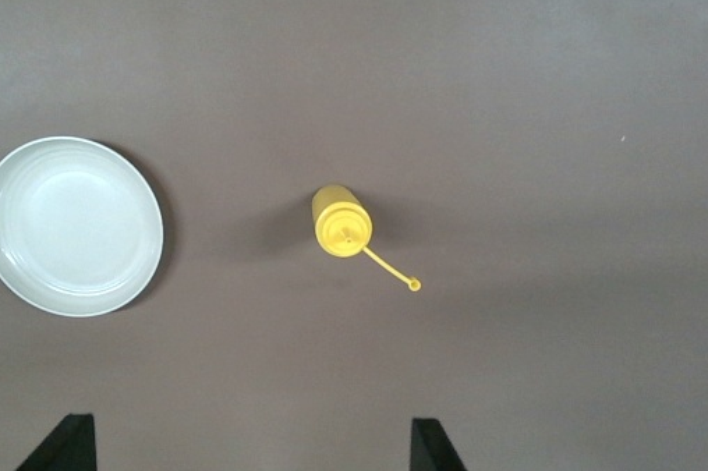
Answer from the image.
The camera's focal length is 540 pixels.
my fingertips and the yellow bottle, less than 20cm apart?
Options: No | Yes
No
